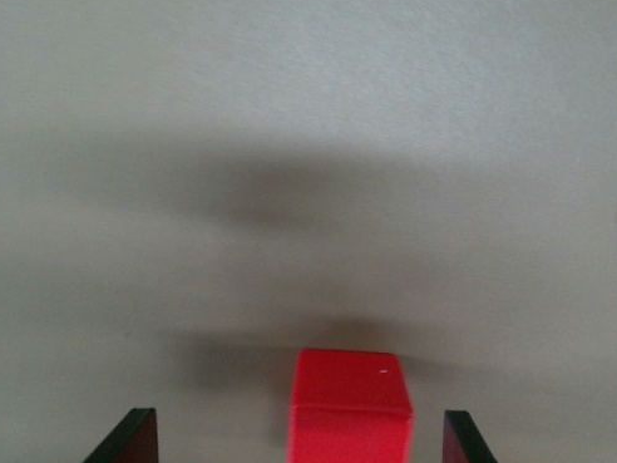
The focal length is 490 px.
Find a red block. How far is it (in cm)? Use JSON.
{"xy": [350, 446], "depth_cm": 19.6}
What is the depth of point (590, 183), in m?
0.216
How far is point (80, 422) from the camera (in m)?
0.242
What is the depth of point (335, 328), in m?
0.232
